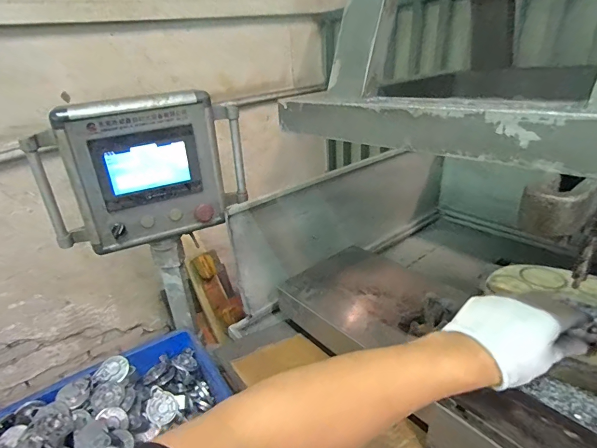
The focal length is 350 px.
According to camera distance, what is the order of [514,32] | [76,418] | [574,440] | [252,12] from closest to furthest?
[574,440], [514,32], [76,418], [252,12]

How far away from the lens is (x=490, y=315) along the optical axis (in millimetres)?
370

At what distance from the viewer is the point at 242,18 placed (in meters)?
1.491

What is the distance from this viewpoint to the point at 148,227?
0.719m

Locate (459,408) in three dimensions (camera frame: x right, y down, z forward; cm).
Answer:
(20.4, 23.7, 47.6)

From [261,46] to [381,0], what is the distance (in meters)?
1.373

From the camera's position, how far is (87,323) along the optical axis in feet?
4.681

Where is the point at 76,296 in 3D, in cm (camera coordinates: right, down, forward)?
(-91.5, 29.8, 136.3)

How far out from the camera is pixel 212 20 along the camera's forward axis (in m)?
1.434

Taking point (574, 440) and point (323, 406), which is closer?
point (323, 406)

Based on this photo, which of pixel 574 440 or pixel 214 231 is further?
pixel 214 231

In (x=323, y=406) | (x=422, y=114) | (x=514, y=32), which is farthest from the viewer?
(x=514, y=32)

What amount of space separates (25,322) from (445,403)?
1471 millimetres

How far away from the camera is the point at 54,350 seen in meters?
1.381

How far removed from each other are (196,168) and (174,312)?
0.384m

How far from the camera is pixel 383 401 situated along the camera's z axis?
0.299 metres

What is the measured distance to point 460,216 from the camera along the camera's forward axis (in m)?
1.212

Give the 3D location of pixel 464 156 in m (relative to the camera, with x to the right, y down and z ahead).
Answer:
(0.131, -0.055, 0.298)

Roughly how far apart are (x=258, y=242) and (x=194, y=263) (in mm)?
898

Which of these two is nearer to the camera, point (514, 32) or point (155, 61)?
point (514, 32)

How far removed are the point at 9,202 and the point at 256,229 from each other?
0.948 m

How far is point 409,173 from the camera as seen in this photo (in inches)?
41.60

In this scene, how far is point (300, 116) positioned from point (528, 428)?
0.429m
